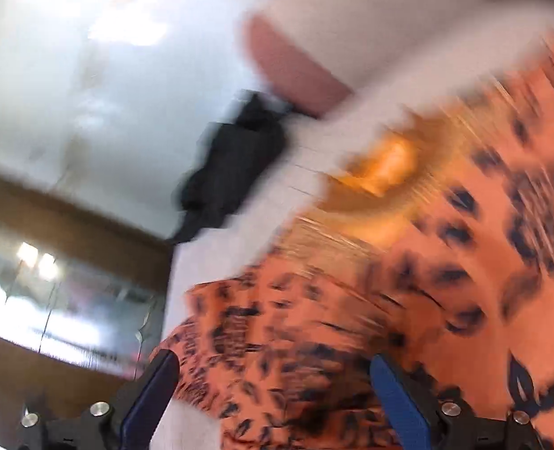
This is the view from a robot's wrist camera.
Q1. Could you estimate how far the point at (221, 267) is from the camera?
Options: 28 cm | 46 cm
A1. 46 cm

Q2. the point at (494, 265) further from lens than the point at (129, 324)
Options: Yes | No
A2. No

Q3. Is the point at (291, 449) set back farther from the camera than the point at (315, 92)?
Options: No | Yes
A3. No

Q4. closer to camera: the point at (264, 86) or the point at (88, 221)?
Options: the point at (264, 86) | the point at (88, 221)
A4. the point at (264, 86)

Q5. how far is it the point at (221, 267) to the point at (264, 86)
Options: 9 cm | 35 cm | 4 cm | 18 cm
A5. 35 cm

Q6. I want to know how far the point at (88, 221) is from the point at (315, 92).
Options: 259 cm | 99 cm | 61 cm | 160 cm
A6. 99 cm

